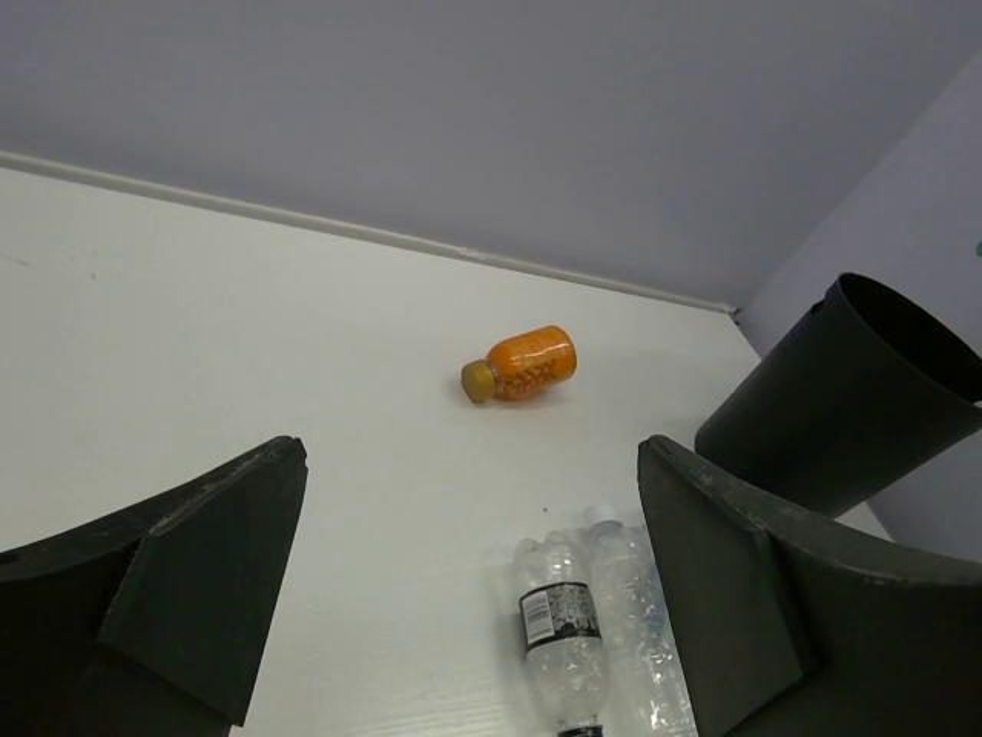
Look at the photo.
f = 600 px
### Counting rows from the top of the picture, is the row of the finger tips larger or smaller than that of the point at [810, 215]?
larger

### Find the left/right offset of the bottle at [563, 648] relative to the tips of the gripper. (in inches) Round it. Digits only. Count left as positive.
-2

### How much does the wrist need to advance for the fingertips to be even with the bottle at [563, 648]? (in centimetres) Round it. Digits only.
3

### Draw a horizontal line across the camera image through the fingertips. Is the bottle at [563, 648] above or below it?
below

